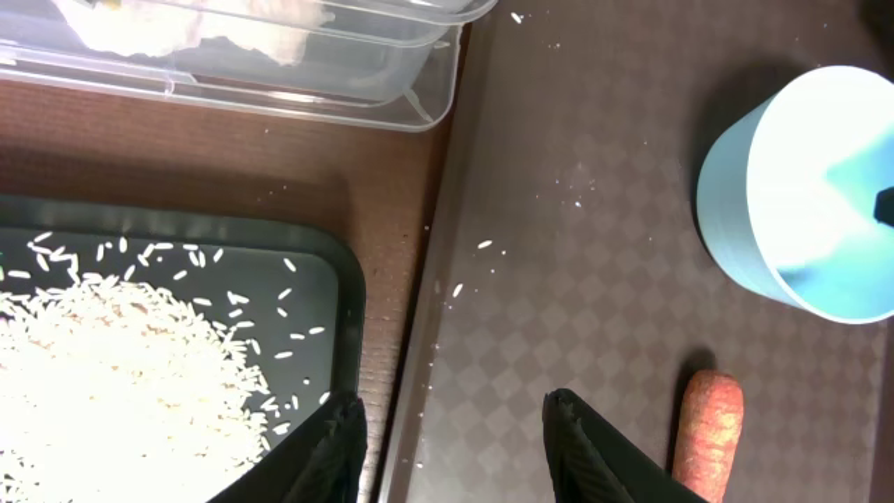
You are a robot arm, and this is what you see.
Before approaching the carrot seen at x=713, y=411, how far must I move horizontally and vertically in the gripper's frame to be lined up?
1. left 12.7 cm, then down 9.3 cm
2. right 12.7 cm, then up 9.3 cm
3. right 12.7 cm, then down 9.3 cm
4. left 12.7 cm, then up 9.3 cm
3
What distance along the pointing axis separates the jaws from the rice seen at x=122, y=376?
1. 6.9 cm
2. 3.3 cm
1
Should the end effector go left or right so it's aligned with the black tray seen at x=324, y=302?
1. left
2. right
1
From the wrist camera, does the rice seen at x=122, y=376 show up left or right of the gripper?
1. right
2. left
2
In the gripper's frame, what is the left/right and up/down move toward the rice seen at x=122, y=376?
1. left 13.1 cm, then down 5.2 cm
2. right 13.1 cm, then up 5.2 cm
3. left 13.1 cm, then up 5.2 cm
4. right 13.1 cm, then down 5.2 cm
1
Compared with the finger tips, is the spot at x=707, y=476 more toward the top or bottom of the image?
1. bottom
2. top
1
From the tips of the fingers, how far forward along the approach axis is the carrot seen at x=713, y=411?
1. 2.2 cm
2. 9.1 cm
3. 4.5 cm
2
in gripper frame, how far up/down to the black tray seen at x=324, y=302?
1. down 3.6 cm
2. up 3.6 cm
1
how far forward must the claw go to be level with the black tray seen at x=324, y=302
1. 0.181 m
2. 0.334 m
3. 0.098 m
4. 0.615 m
3
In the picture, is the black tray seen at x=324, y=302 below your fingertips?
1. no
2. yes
1
